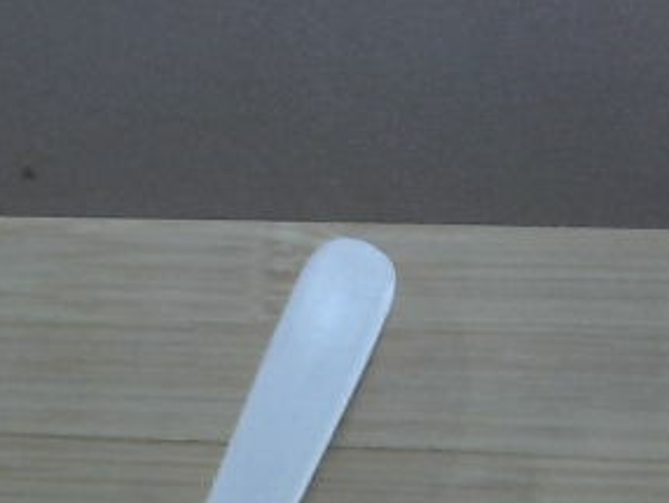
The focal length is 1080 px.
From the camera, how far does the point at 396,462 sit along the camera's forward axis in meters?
0.20

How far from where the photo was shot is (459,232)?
20.3 centimetres

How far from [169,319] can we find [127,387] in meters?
0.01

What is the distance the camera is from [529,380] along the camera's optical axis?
20.2 centimetres

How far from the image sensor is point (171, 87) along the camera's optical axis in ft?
0.71

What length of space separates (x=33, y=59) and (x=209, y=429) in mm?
83

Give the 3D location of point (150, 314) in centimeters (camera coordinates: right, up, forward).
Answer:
(-3.4, -1.2, 20.1)

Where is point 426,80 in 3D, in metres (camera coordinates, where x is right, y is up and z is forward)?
(0.018, 0.034, 0.218)

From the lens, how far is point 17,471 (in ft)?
0.65

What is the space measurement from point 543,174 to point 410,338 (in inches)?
1.75

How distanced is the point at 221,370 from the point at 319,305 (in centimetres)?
2.4

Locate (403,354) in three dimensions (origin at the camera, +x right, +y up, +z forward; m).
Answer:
(0.013, -0.019, 0.202)

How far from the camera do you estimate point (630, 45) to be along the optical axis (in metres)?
0.22

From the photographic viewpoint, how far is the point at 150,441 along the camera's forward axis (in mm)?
200

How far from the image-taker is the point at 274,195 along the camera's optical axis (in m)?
0.22

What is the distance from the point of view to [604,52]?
21.9 centimetres

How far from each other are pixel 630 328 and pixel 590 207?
0.03 metres

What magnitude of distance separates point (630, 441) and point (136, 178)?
107mm
